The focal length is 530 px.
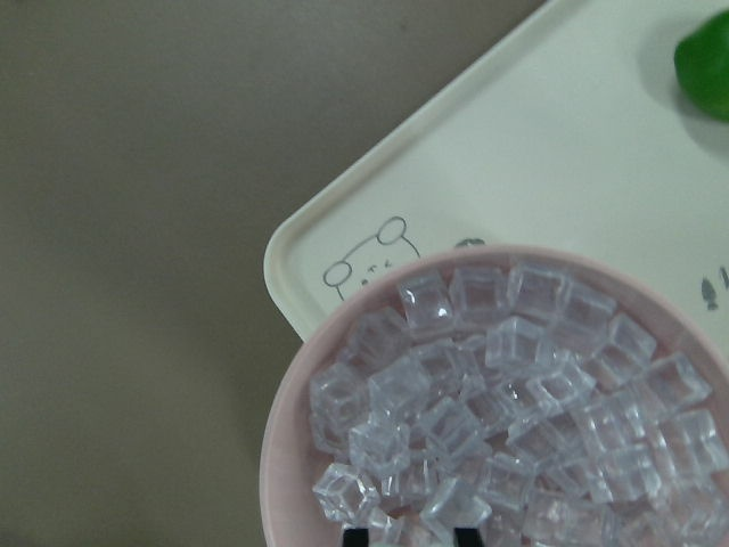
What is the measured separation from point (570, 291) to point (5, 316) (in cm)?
35.4

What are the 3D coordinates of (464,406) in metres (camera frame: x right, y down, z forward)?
(0.046, 0.064, 0.249)

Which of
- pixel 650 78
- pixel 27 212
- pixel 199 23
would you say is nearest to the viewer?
pixel 650 78

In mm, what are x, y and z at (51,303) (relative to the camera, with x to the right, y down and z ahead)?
(-207, 21, 347)

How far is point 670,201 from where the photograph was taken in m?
0.29

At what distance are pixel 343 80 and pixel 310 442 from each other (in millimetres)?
205

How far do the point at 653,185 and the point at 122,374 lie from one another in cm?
33.9

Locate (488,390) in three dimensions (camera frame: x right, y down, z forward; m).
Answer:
(0.057, 0.056, 0.248)

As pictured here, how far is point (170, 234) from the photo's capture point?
333 mm

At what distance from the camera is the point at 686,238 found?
28.6 cm

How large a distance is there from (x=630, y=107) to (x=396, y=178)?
13.3 cm

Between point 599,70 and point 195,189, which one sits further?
point 195,189

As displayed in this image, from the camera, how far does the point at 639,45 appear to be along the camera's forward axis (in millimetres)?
286

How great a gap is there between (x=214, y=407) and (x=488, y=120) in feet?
0.79

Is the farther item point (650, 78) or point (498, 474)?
point (650, 78)

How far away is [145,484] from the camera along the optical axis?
34.1cm

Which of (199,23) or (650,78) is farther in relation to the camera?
(199,23)

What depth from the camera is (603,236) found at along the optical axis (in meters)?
0.29

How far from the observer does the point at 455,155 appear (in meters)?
0.30

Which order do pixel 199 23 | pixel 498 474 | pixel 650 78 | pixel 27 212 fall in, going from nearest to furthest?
pixel 498 474 < pixel 650 78 < pixel 199 23 < pixel 27 212

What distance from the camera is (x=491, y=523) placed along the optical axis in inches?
9.67

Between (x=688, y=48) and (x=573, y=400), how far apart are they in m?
0.18

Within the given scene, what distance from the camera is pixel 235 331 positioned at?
329 millimetres
